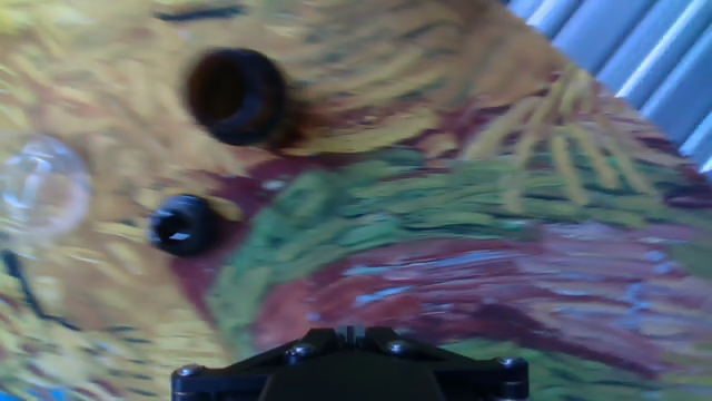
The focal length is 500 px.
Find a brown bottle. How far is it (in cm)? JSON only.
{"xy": [236, 90], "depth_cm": 26.4}
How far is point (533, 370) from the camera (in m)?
0.36
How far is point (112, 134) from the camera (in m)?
0.36
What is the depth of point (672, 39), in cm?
33.9
